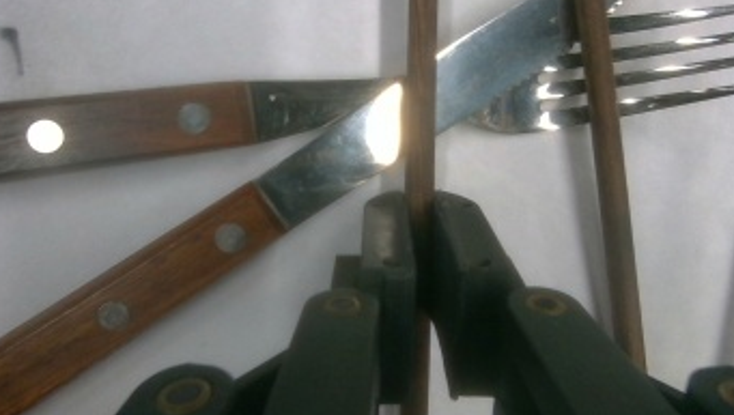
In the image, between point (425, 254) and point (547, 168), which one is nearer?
point (425, 254)

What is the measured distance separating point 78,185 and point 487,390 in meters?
0.089

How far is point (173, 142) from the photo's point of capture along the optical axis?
3.53 inches

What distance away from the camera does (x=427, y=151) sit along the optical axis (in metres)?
0.096

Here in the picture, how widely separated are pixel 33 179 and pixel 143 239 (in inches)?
0.96

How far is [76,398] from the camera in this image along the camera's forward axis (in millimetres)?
104

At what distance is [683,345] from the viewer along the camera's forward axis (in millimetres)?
125

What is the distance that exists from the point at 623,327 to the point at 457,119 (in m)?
0.071

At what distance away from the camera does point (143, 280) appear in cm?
9.2

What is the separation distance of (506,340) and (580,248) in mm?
60

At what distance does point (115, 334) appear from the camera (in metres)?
0.093

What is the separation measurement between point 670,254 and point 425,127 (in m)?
0.076

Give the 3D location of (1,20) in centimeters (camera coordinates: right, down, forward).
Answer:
(-7.2, -3.7, 9.1)

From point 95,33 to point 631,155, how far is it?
12.4cm

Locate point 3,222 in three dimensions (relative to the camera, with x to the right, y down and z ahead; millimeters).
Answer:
(-75, 3, 97)

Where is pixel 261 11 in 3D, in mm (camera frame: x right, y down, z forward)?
(-22, -41, 98)

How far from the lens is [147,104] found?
3.47 inches

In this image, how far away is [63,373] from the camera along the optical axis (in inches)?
3.68

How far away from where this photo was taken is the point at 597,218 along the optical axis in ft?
0.379
